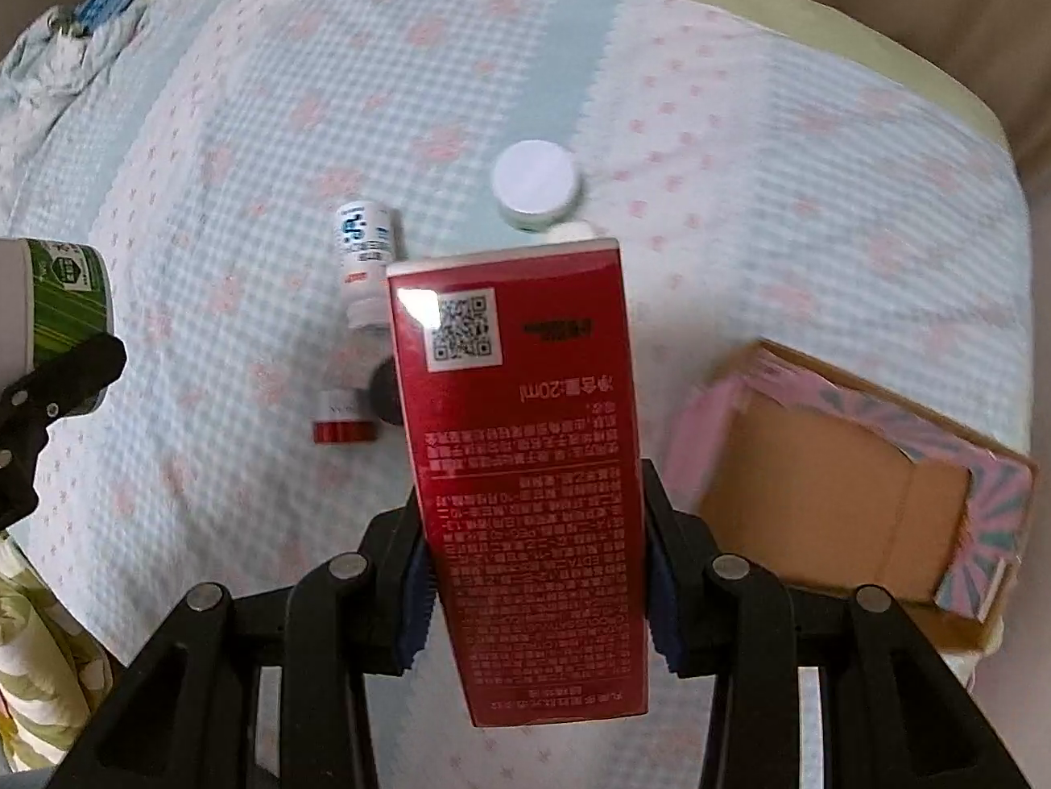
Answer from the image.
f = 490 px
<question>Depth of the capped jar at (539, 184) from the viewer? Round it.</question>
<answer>The capped jar at (539, 184) sits about 14 inches away.</answer>
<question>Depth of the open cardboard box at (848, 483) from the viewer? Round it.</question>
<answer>The open cardboard box at (848, 483) sits about 13 inches away.</answer>
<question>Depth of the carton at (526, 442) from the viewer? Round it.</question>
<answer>The carton at (526, 442) sits about 3 inches away.</answer>
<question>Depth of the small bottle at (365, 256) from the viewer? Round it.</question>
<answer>The small bottle at (365, 256) sits about 14 inches away.</answer>
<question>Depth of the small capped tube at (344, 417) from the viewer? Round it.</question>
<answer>The small capped tube at (344, 417) sits about 13 inches away.</answer>
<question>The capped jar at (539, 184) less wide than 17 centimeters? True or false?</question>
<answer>True</answer>
